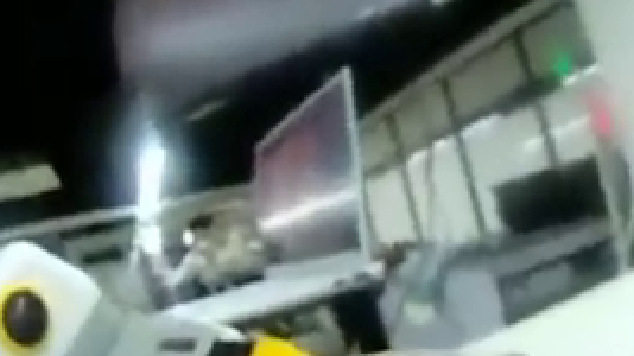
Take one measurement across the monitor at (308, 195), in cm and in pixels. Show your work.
True span ≈ 21.9 cm
Opposite edges: (299, 108), (315, 259)
Span in the image = sqrt((315 - 299)^2 + (259 - 108)^2) = 152 px
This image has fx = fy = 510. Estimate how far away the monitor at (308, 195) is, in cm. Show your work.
Depth = focal length * true span / span in the image = 510 * 21.9 / 152 = 73.5 cm
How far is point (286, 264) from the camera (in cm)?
78.1
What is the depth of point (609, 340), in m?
0.489
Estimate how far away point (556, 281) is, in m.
2.378
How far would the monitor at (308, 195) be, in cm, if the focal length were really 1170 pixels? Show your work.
Depth = focal length * true span / span in the image = 1170 * 21.9 / 152 = 168.6 cm
